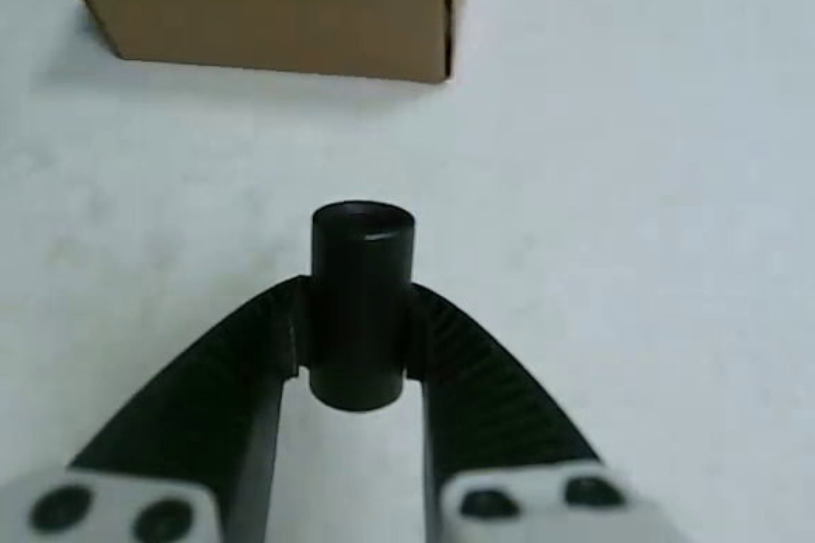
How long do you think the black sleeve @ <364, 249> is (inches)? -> 1.7 inches
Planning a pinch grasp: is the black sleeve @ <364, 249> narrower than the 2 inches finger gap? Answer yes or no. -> yes
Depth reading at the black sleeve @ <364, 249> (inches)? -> 4.5 inches
